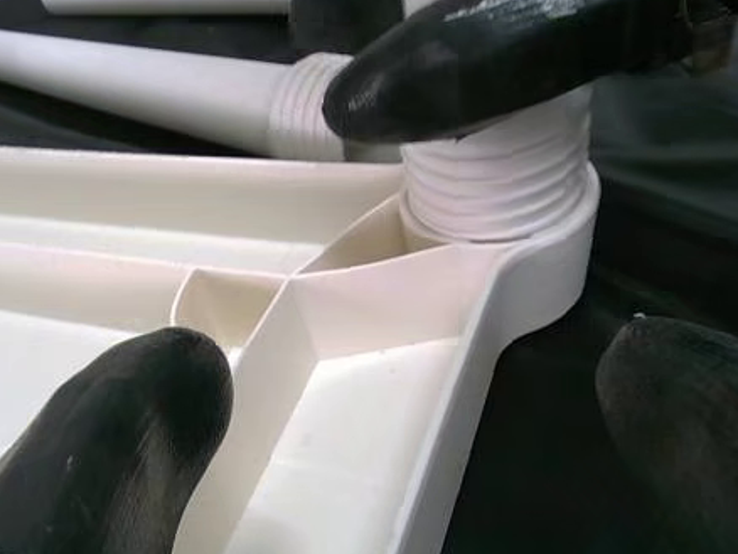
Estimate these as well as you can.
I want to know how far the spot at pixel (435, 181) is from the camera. 6.5 inches.
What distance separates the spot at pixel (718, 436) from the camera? Somewhere near 2.9 inches.
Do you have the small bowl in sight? No.
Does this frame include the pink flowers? No.
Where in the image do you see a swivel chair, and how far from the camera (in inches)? I can't spot any swivel chair.
